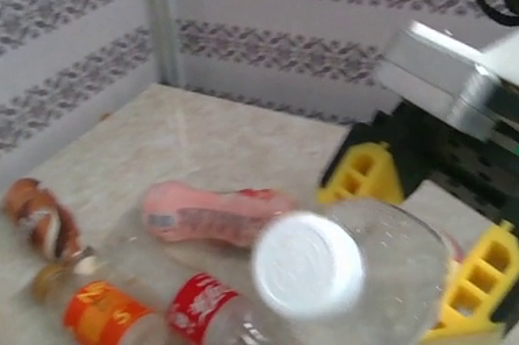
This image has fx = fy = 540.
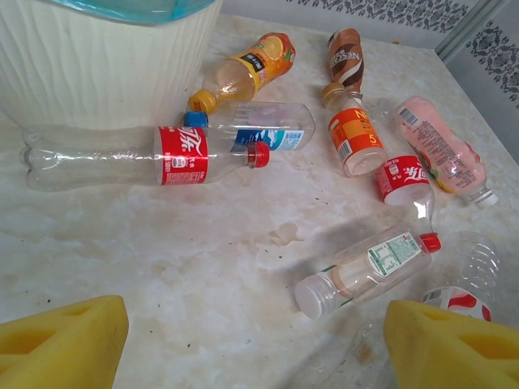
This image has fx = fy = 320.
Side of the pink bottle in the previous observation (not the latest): left.
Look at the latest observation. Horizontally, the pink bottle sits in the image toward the right.
